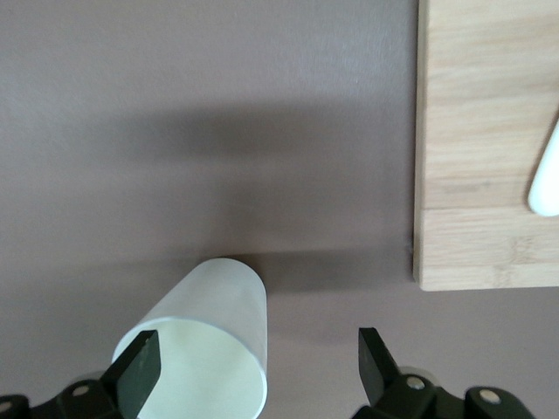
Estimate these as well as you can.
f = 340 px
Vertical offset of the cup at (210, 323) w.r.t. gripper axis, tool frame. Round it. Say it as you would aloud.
Up one centimetre
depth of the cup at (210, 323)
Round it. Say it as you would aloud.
Fifteen centimetres
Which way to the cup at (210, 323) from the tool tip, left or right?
Left
